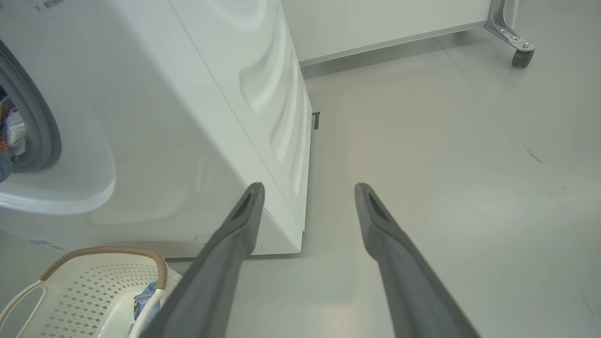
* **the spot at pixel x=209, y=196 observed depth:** 28.6 cm
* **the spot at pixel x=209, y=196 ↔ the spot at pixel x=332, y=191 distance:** 32.5 cm
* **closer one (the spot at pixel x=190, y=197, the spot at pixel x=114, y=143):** the spot at pixel x=114, y=143
